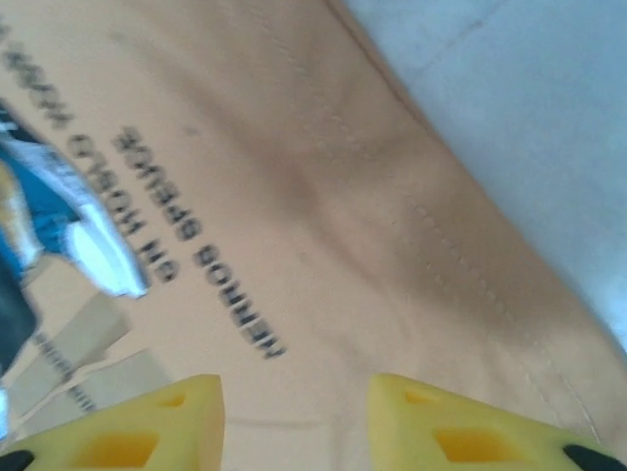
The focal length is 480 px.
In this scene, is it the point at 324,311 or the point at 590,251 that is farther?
the point at 324,311

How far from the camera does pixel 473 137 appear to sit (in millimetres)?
97

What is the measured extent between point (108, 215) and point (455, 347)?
0.343ft

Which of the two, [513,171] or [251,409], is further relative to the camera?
[251,409]

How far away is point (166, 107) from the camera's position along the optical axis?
0.397 ft

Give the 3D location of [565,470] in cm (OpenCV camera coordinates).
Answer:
(3.0, 2.8, 6.0)

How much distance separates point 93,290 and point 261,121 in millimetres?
87

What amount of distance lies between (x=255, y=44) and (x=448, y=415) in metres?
0.085

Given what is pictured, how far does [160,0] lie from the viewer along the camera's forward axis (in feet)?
0.365

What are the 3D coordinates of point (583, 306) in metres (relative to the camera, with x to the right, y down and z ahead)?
(0.055, 0.015, 0.101)

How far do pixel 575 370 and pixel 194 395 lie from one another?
81 mm

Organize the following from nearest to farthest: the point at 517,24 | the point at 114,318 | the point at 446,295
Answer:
the point at 517,24 → the point at 446,295 → the point at 114,318

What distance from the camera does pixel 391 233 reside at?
0.364 feet

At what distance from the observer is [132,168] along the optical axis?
132 mm

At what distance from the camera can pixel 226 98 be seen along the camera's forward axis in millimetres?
114

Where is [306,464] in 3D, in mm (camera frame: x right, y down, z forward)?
(-2, 69, 145)

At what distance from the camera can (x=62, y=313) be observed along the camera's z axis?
0.166 meters

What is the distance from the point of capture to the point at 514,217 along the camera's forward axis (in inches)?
3.93

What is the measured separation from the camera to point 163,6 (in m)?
0.112

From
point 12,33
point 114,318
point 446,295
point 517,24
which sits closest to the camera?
point 517,24

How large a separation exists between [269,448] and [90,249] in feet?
0.278

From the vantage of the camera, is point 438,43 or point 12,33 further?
point 12,33

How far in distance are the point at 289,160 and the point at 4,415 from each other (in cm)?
18.9
